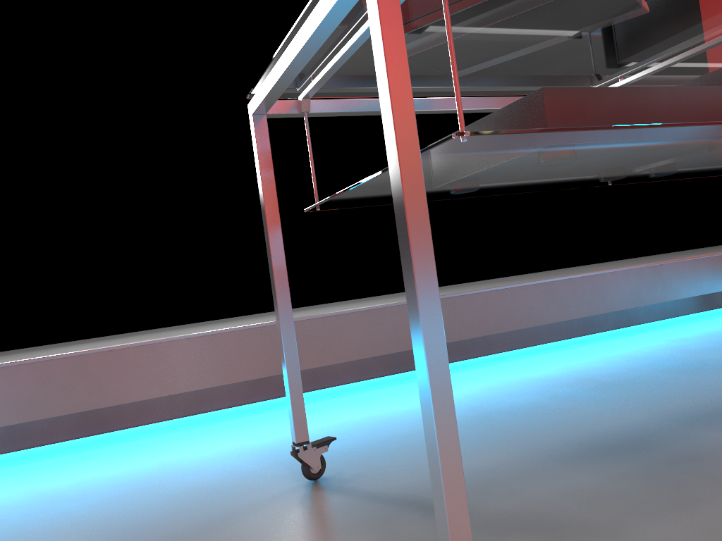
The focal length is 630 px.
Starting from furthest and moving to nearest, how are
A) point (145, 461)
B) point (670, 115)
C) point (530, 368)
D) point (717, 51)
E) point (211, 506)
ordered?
point (530, 368) > point (145, 461) > point (717, 51) > point (211, 506) > point (670, 115)

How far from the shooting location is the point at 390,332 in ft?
6.32

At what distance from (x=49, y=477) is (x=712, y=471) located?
129 cm

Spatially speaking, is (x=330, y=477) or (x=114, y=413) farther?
(x=114, y=413)

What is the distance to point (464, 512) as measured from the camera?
1.97ft

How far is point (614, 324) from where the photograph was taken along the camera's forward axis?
2.52 meters

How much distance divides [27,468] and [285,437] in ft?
2.03

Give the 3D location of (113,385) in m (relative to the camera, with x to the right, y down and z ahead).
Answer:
(-0.64, 0.30, 1.62)

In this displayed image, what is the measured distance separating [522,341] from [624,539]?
5.39ft

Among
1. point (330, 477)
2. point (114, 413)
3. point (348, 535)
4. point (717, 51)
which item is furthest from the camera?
point (114, 413)

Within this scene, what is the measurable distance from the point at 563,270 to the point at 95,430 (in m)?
2.13

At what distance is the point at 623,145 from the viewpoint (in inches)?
33.1

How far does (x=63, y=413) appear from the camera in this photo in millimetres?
1571

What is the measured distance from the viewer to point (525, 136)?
0.68 m

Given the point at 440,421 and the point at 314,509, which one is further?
the point at 314,509

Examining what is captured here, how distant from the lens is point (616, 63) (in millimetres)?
1188

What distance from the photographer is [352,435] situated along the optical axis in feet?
4.54

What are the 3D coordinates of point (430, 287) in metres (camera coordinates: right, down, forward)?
(0.07, 0.02, 0.60)

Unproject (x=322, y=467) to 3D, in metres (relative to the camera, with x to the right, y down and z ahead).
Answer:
(-0.07, 0.35, 1.11)

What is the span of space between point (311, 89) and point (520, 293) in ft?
4.24

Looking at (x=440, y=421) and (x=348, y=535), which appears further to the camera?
(x=348, y=535)

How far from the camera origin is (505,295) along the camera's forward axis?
209cm

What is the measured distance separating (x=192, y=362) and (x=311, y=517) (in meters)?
0.86
